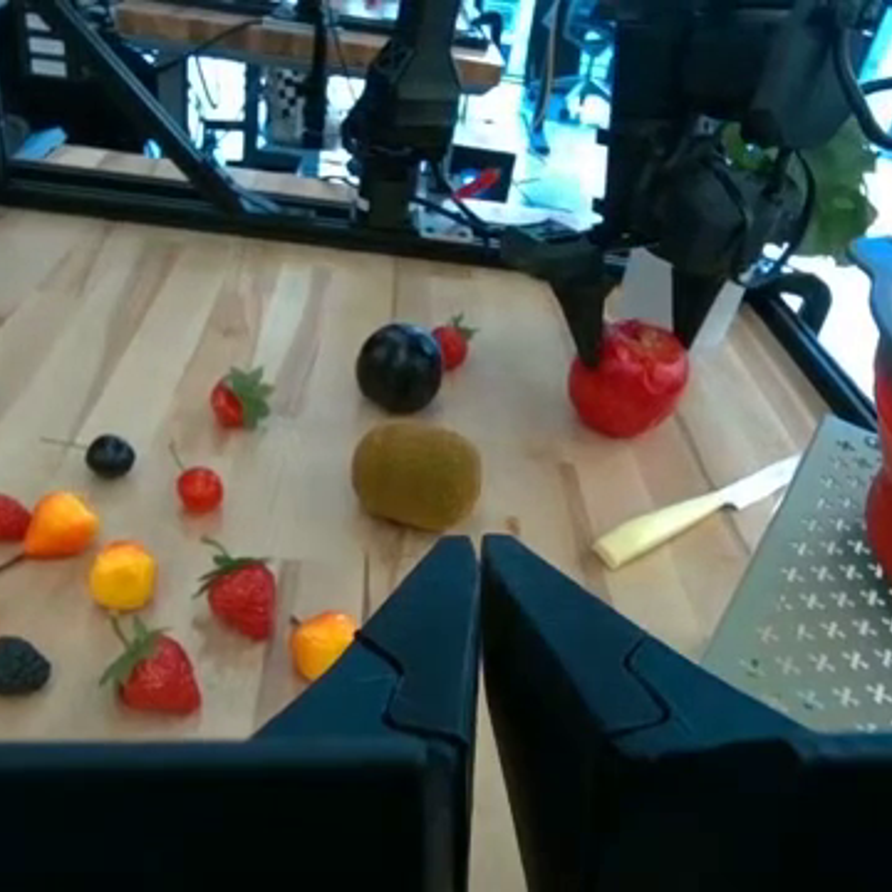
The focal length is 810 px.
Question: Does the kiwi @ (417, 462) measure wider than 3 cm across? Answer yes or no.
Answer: yes

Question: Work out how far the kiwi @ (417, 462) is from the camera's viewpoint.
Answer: 43.2 cm

